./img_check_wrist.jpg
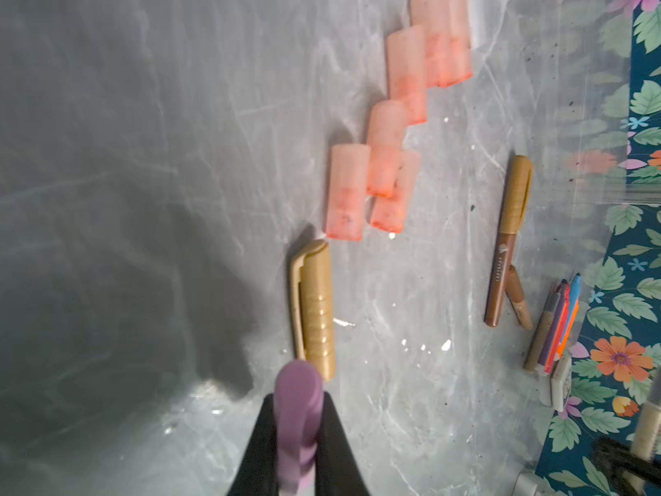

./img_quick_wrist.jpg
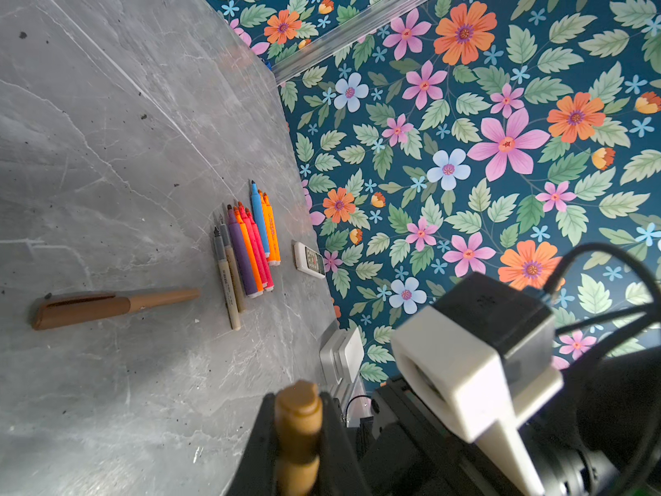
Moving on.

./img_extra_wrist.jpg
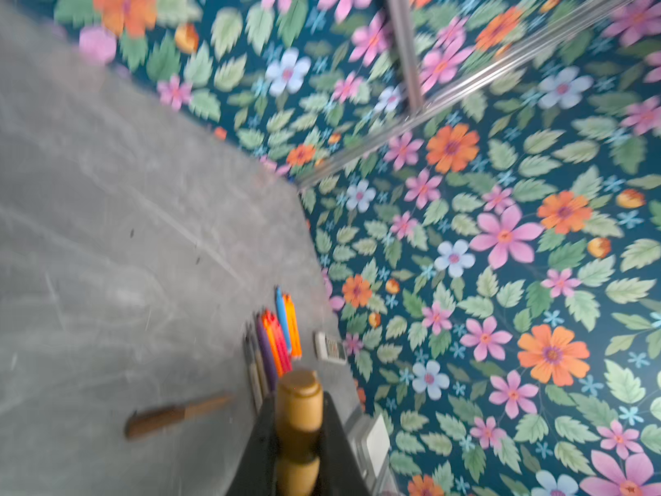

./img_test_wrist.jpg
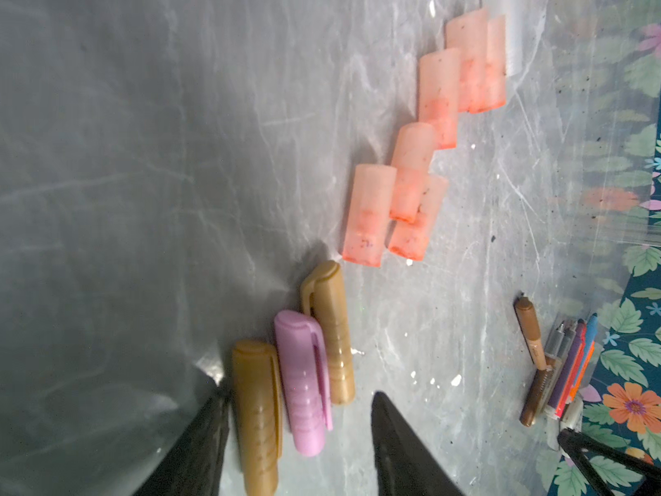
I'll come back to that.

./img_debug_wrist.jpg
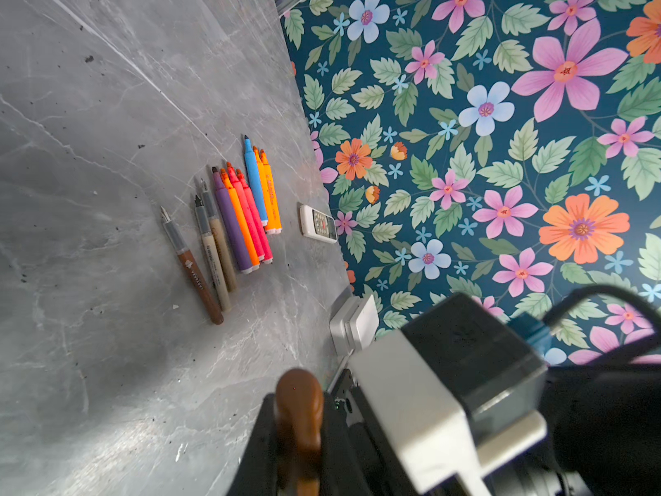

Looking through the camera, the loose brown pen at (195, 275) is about 259 mm away.
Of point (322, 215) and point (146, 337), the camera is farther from point (322, 215).
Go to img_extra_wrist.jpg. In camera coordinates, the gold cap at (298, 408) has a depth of 76 mm.
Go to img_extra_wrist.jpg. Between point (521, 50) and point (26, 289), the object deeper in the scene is point (521, 50).
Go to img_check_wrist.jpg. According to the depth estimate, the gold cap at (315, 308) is 111 mm from the camera.
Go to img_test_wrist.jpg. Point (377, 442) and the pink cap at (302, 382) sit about 30 mm from each other.
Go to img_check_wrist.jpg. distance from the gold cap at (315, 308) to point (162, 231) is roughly 61 mm
